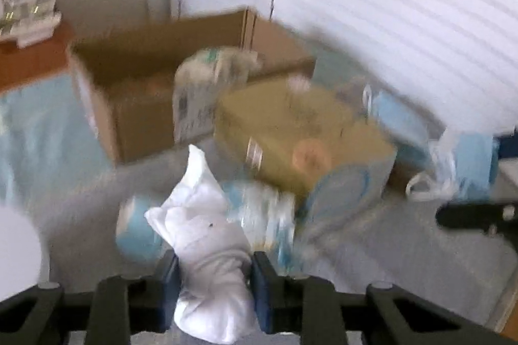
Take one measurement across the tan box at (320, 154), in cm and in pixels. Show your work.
Real size ~ 15.0 cm
Opposite edges: (244, 87), (373, 202)
Size in the image = sqrt((373 - 244)**2 + (202 - 87)**2) = 173 px
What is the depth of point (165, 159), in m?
0.350
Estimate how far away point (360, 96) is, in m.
0.434
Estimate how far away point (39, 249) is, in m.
0.194
